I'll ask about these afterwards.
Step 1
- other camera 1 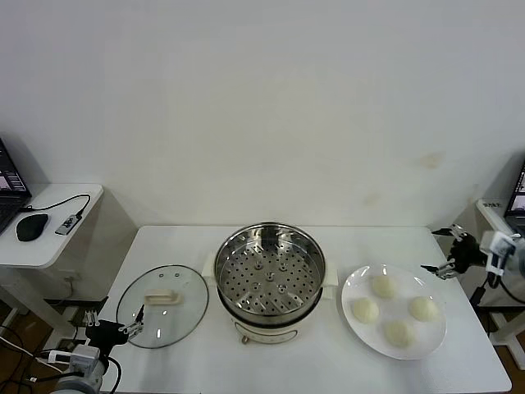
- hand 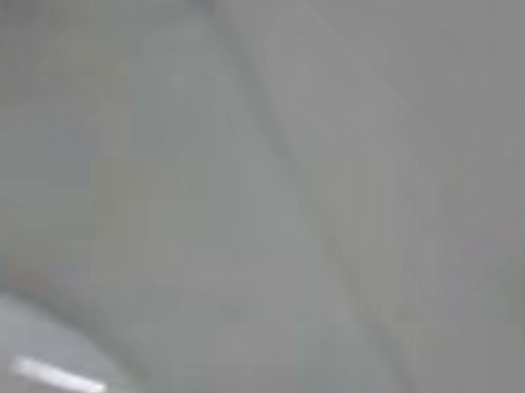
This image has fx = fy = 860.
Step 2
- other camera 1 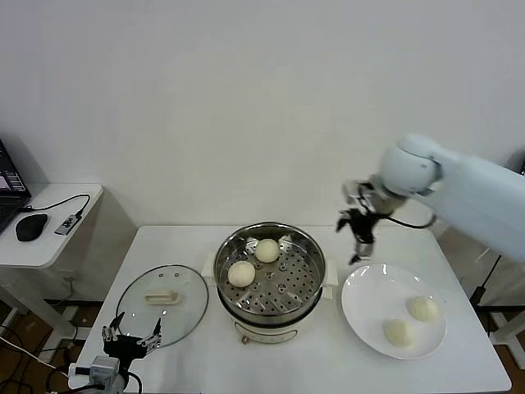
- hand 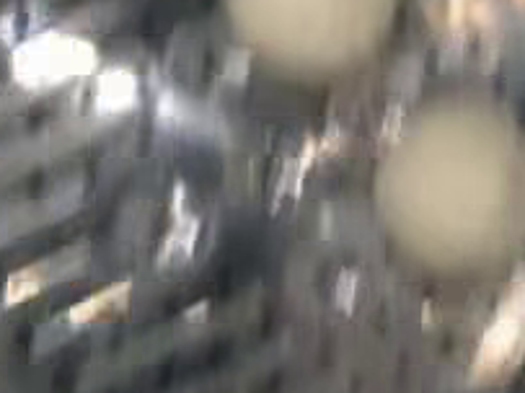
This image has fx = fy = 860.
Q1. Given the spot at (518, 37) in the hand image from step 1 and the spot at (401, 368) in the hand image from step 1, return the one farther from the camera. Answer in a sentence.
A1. My answer is the spot at (401, 368) in the hand image from step 1.

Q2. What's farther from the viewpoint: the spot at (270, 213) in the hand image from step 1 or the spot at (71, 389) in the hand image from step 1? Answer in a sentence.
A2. I think the spot at (270, 213) in the hand image from step 1.

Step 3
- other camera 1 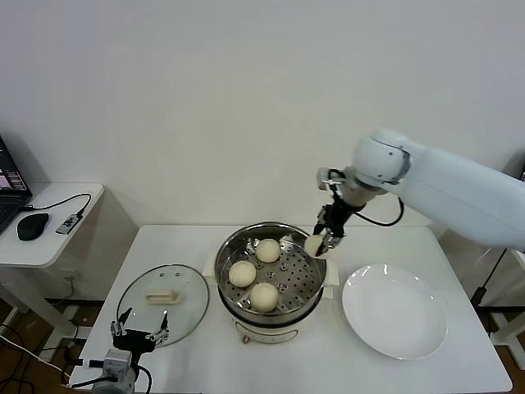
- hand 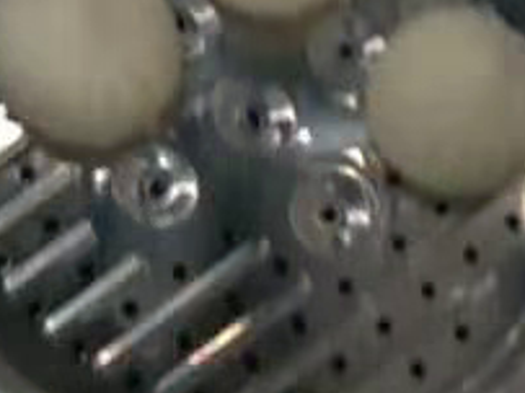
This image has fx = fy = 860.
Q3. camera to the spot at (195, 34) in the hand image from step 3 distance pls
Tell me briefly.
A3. Around 37.7 cm.

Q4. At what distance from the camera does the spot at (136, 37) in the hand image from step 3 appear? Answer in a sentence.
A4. I'd say 33.3 cm.

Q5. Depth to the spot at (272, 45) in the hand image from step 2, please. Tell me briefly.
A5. Around 36.3 cm.

